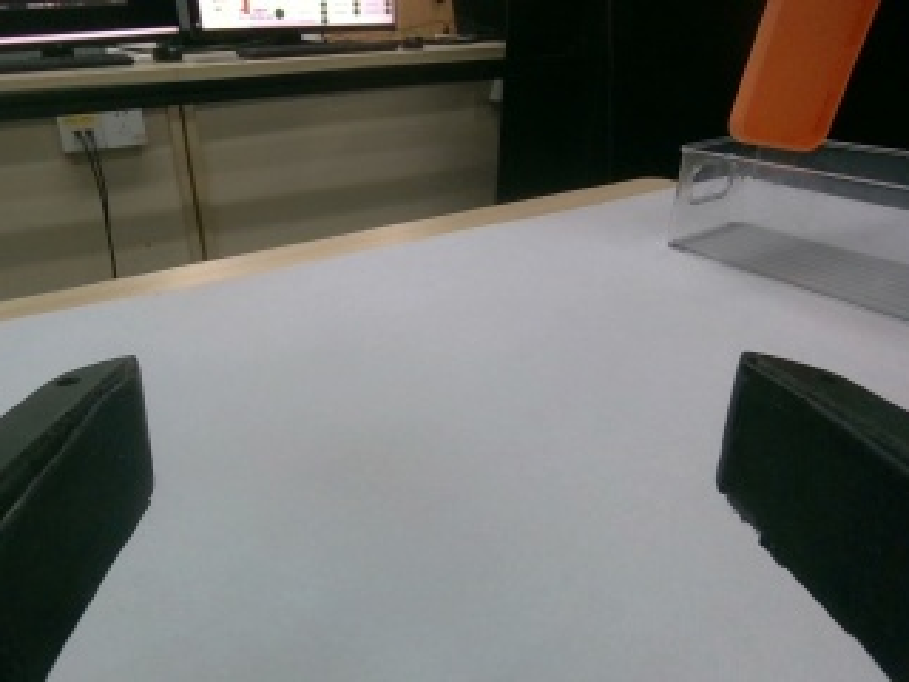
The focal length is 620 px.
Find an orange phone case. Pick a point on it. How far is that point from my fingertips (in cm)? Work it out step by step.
Where the fingertips would meet: at (429, 376), depth ≈ 11.2 cm
Orange phone case: at (813, 32), depth ≈ 37.1 cm
Forward = object depth - fingertip depth = 37.1 - 11.2 = 25.9 cm
Right of the fingertips ≈ 25.9 cm
Down from the fingertips ≈ -19.4 cm
Total distance = √(forward² + right² + down²) = √(25.9² + 25.9² + (-19.4)²) = 41.4 cm
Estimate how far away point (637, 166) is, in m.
1.379
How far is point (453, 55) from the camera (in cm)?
130.5
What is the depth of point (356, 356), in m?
0.325
